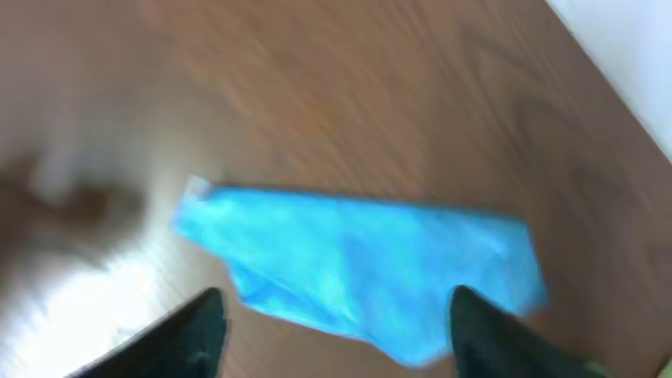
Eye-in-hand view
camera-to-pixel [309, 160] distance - 34.0 cm
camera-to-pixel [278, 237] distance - 33.4 cm
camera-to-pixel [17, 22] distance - 30.4 cm
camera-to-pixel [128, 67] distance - 31.7 cm
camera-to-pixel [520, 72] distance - 37.1 cm
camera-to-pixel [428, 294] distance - 35.5 cm
